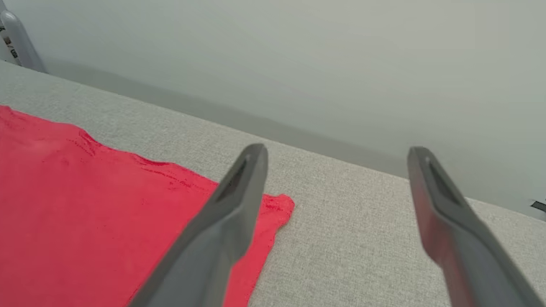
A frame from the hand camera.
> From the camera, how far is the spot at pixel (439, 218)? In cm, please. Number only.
7.8
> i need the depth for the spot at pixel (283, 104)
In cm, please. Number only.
65.2
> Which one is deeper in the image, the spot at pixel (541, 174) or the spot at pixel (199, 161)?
spot at pixel (541, 174)
